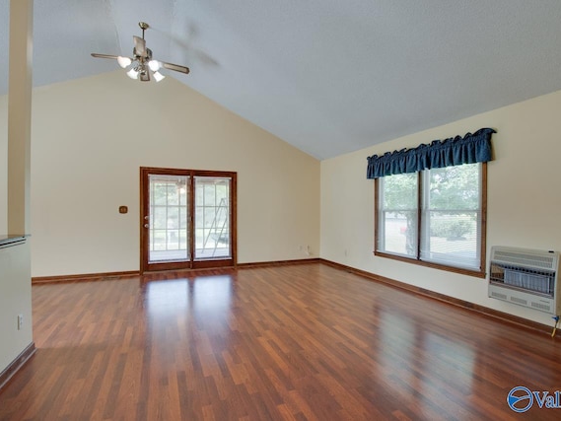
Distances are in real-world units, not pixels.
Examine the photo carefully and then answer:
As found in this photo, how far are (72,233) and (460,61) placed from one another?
238 inches

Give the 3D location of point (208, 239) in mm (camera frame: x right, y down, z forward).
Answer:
(-1465, 586, 5983)

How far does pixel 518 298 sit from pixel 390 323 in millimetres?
1337

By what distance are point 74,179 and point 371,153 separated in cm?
519

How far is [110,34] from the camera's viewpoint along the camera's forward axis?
425 cm

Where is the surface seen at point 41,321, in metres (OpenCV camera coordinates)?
(-2.58, 1.21, 3.22)

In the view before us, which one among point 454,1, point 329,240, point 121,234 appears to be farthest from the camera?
point 329,240

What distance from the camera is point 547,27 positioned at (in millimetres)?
2228

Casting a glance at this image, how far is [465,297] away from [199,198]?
476 centimetres

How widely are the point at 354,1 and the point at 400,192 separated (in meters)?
2.93

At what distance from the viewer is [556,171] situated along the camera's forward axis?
2.78 meters

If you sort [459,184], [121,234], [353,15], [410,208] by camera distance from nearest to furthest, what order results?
[353,15] < [459,184] < [410,208] < [121,234]

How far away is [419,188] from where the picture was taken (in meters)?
4.28

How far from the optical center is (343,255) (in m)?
5.98

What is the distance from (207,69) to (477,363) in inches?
200

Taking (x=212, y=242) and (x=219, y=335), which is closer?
(x=219, y=335)

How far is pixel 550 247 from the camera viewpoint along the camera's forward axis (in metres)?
2.83

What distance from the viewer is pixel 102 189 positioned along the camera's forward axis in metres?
5.19

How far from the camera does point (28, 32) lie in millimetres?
2477

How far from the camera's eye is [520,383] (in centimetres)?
202

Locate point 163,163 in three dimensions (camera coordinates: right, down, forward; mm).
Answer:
(-2217, -897, 5566)

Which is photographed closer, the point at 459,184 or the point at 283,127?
the point at 459,184

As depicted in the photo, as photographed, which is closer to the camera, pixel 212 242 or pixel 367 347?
pixel 367 347
